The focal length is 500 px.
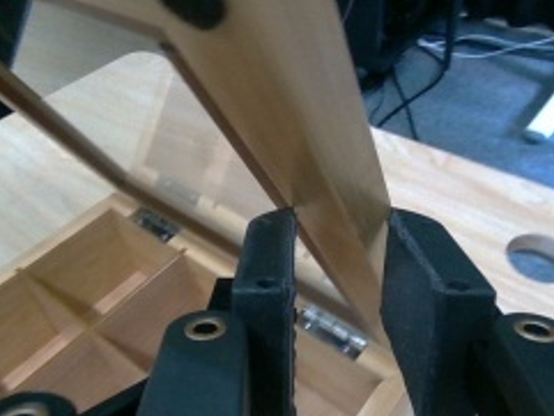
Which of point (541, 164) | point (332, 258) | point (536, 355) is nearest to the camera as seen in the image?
point (536, 355)

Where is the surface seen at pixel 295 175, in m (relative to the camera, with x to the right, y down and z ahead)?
(0.004, -0.006, 0.094)

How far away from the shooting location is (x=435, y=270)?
0.265 ft

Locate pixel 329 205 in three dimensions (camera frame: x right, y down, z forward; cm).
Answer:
(1.1, 0.0, 10.2)

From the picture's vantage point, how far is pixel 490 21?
202.5 centimetres

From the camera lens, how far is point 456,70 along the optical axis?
179.4cm

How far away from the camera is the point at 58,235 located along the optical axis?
31.5cm

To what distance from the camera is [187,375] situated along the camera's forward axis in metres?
0.062

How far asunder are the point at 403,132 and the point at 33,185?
1245 mm

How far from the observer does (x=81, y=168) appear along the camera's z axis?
0.489m

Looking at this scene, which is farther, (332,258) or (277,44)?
(332,258)

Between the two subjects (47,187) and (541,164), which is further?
(541,164)

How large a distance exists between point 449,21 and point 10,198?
1.357 metres

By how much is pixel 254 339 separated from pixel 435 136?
1.530m

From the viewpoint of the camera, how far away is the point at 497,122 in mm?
1533

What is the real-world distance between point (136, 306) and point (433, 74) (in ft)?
5.609

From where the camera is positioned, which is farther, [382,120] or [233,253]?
[382,120]

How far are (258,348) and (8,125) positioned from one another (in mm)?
577

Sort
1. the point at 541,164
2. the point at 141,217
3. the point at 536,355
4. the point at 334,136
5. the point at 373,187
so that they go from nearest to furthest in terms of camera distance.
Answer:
the point at 536,355 < the point at 334,136 < the point at 373,187 < the point at 141,217 < the point at 541,164

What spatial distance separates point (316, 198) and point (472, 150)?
1470 mm

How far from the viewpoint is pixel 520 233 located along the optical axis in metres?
0.387

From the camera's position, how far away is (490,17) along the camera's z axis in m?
2.011

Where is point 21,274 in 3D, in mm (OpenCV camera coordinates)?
(-150, 39, 296)
